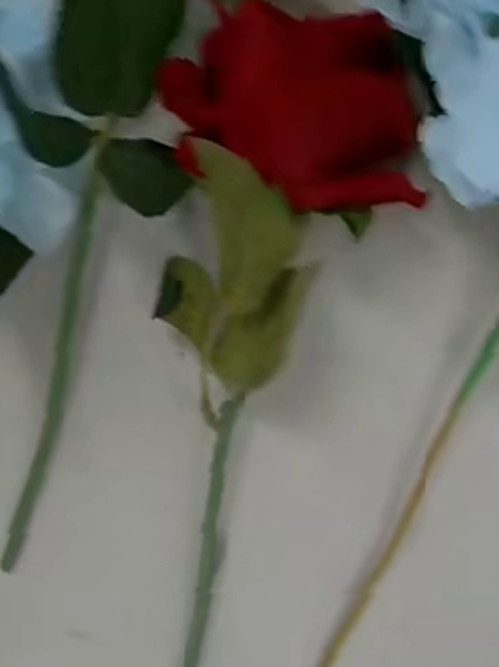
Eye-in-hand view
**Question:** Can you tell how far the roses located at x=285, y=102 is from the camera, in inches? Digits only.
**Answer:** 8.1

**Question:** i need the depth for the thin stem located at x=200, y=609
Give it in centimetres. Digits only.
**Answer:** 29.9

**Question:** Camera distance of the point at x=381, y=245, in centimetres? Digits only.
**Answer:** 26.2

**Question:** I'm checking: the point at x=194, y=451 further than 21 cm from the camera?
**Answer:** Yes

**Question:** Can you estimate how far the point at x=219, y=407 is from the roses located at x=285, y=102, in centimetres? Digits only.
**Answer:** 12.4

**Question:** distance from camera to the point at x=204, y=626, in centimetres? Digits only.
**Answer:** 29.9

